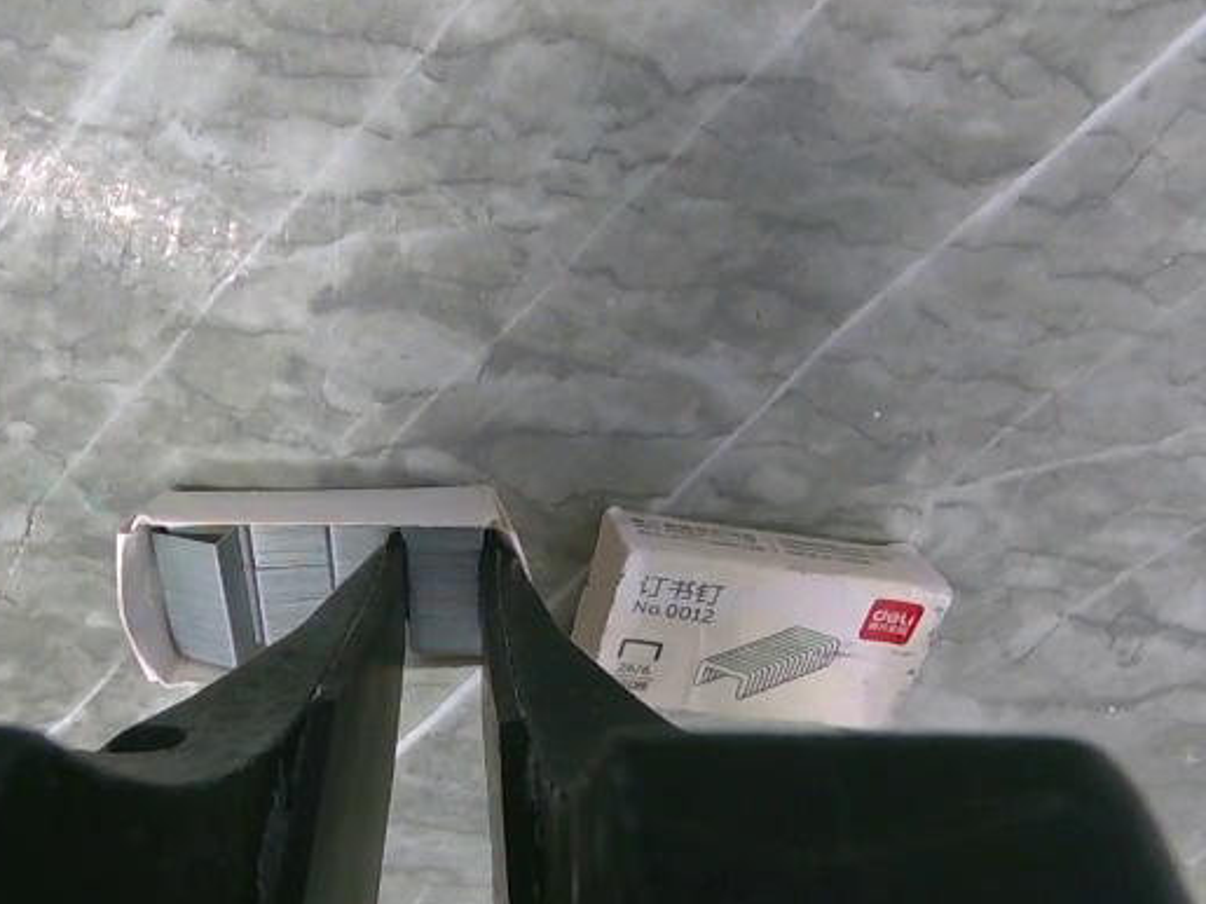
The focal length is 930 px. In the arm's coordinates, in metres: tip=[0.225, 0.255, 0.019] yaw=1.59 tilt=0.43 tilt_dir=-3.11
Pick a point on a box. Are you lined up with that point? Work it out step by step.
Box: pixel (720, 621)
Spot straight below the gripper: (440, 565)
Error right in the image: about 0.045 m
Error up in the image: about -0.006 m
Image right, in the arm's axes = (cos(yaw), sin(yaw)) = (cos(1.59), sin(1.59)) = (-0.019, 1.000)
Image up, in the arm's axes = (-sin(yaw), cos(yaw)) = (-1.000, -0.019)
Move = error right * image right + error up * image up = 0.045 * (-0.019, 1.000) + (-0.006) * (-1.000, -0.019) = (0.005, 0.045) m
Goal = tip + move = (0.225, 0.255) + (0.005, 0.045) = (0.230, 0.300) m
Length of the move = sqrt(0.005^2 + 0.045^2) = 0.045 m
Lined up (within 0.02 m)? 0.045 >= 0.02, so no
